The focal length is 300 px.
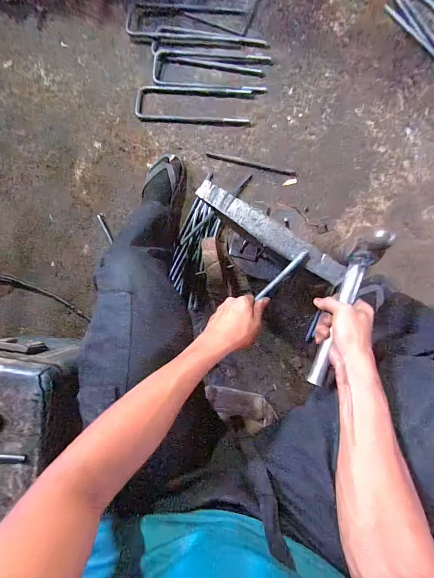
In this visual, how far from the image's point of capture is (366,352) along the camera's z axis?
1.286ft

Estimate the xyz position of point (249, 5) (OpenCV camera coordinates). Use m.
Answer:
(0.103, -0.905, 0.945)

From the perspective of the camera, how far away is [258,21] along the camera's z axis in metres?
0.941

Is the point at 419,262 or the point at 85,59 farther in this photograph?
the point at 85,59

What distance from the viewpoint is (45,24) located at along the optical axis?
3.337 feet

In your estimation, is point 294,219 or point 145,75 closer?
point 294,219

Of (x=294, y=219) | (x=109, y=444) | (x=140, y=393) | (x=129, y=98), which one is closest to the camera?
(x=109, y=444)

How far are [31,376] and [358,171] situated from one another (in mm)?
995

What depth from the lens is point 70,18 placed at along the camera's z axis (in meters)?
1.013

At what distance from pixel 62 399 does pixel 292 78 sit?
1.086 metres

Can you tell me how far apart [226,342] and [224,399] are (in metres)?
0.452

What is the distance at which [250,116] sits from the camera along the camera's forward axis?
93.7 cm

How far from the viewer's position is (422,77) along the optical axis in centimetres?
91.0

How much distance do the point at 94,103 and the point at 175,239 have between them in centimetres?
54.5

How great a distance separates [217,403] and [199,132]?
32.18 inches

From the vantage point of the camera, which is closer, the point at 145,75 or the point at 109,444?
the point at 109,444

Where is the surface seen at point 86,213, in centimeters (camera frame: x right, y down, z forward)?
(-41.5, -23.9, 94.0)

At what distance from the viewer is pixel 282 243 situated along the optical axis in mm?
532

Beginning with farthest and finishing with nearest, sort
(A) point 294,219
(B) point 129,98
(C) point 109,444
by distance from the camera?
(B) point 129,98
(A) point 294,219
(C) point 109,444

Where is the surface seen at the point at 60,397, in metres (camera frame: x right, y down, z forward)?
(-0.296, 0.204, 0.560)

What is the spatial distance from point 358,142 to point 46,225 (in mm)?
1012

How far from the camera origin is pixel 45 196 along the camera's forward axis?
0.950 m

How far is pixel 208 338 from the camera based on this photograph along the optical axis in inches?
17.10
